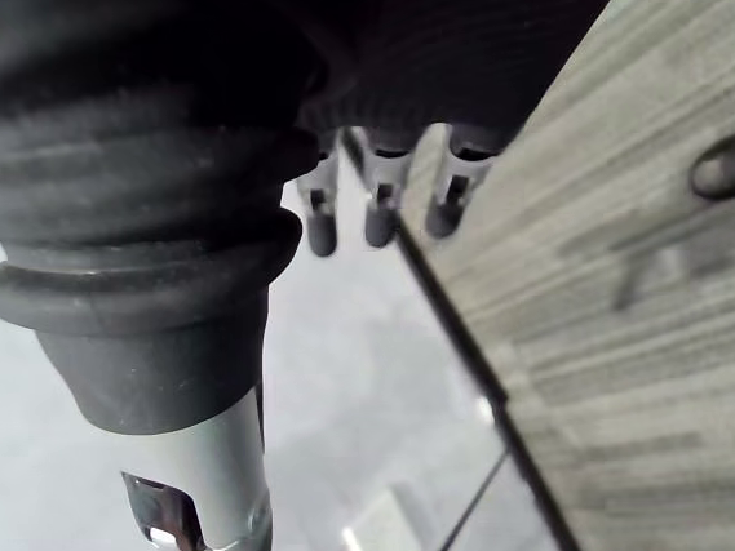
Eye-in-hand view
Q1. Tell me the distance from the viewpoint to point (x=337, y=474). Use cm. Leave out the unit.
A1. 40.5

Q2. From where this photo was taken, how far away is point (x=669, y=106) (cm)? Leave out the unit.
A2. 45.2

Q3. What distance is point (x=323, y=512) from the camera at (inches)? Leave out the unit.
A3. 14.8

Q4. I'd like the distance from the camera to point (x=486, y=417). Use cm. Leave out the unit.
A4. 62.4

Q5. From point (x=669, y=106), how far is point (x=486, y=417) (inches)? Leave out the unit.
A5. 18.6

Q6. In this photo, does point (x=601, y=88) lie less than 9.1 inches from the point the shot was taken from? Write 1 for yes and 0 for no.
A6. 0

